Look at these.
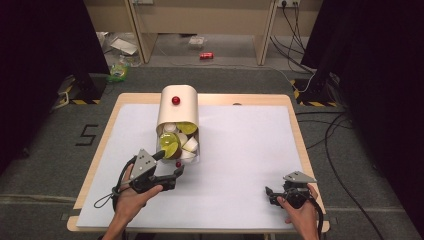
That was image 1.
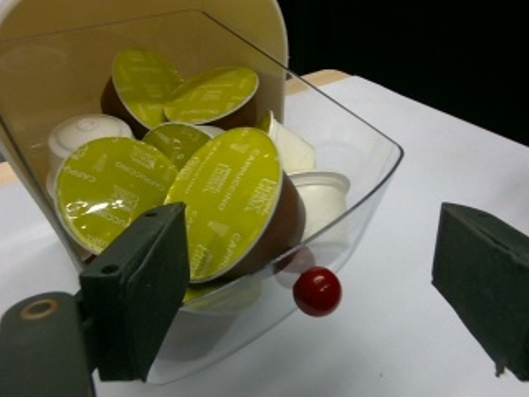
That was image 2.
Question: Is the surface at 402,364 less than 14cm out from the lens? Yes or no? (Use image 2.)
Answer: no

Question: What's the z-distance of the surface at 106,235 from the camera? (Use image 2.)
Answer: 13.8cm

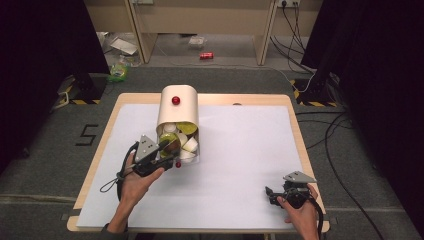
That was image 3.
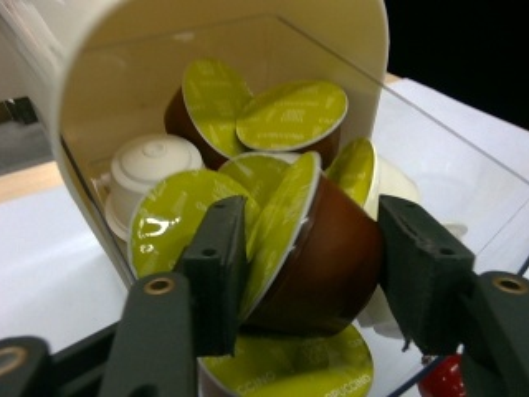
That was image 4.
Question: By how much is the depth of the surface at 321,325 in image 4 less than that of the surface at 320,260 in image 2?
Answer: 4.0cm

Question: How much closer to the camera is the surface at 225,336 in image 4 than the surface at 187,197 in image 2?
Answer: 5.0cm

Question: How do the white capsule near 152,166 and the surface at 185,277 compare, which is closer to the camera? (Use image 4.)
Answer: the surface at 185,277

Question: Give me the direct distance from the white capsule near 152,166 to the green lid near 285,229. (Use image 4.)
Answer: 8.1cm

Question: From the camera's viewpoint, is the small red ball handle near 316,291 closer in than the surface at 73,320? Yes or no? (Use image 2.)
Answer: no

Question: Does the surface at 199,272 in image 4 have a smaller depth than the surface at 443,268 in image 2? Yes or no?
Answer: yes

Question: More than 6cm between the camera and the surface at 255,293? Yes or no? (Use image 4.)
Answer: yes

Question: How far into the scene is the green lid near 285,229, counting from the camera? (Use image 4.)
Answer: 8.5cm

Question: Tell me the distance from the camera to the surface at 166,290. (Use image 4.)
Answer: 6.8cm

